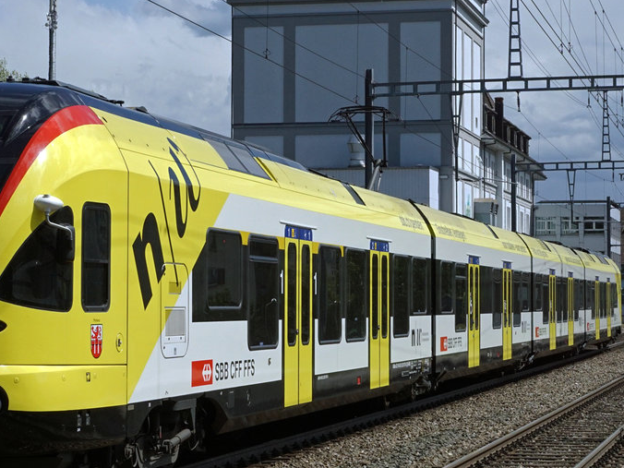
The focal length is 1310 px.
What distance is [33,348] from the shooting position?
960 cm

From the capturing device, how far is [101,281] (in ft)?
33.7

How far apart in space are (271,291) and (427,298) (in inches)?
274

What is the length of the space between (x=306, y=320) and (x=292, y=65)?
4681 centimetres

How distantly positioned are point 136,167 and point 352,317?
242 inches

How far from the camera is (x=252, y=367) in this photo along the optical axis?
13.3 m

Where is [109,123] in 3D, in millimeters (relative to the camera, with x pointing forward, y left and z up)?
(10958, 1698, 928)

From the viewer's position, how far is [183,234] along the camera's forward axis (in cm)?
1170

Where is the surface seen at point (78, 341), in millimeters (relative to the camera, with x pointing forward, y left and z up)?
(9962, 1766, -811)

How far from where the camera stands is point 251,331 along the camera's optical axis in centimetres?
1324

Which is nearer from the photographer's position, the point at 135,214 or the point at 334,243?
the point at 135,214

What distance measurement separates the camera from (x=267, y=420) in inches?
546

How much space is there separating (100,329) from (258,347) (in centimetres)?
344

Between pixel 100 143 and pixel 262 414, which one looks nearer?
pixel 100 143

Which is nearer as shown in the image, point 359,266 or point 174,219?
point 174,219

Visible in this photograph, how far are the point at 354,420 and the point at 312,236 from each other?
3.47 metres

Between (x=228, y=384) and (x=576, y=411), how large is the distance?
948 cm

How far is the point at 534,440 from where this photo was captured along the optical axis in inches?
645

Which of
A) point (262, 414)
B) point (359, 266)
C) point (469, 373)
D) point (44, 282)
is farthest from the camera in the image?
point (469, 373)

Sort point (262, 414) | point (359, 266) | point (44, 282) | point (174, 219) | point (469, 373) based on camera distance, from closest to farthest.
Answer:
point (44, 282), point (174, 219), point (262, 414), point (359, 266), point (469, 373)

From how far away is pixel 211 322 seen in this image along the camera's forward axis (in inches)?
487

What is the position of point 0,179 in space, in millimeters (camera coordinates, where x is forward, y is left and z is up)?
(9685, 2307, 403)

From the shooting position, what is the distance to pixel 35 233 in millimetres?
9703
